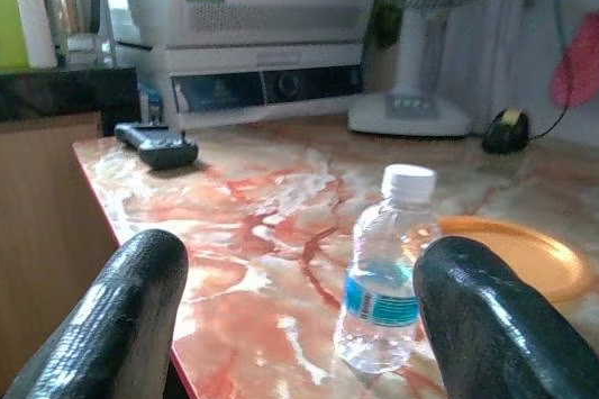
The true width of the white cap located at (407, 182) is 2.7 centimeters.
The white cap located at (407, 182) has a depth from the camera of 25.5 centimeters.
